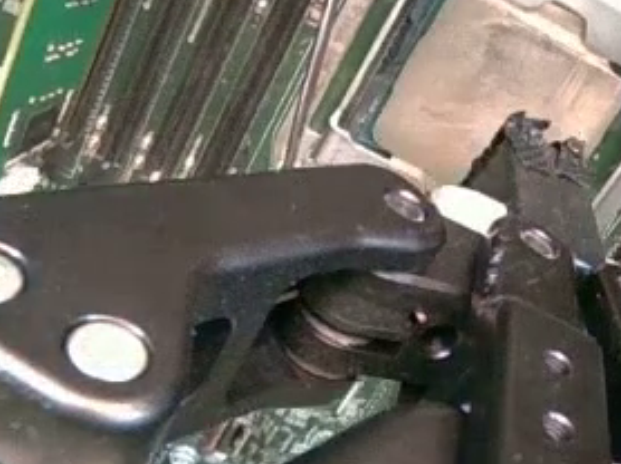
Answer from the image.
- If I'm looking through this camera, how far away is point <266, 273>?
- Approximately 0.095 m.
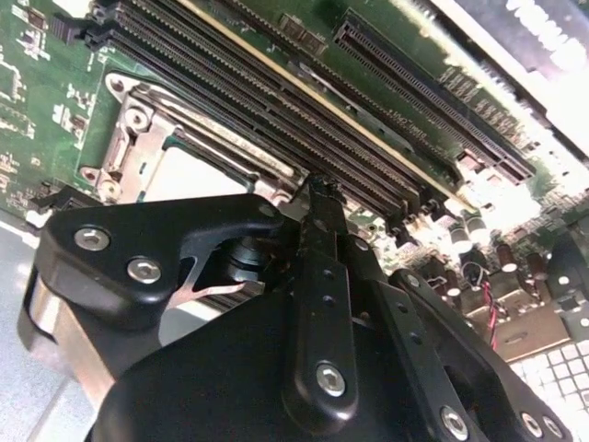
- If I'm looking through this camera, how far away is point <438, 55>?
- Approximately 0.120 m.
